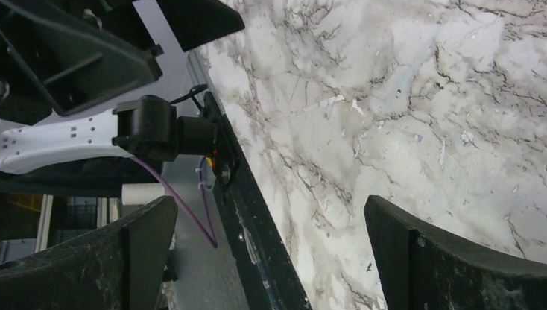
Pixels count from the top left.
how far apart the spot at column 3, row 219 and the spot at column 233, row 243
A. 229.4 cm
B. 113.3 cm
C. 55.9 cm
A. 229.4 cm
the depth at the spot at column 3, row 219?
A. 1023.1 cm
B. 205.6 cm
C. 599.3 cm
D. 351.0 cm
B. 205.6 cm
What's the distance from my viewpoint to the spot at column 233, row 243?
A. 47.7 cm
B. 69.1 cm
A. 47.7 cm
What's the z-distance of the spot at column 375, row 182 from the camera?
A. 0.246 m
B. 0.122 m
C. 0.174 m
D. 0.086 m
A. 0.246 m
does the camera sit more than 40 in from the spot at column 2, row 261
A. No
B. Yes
B. Yes
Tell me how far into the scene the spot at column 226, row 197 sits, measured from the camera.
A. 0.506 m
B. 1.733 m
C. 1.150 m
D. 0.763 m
A. 0.506 m
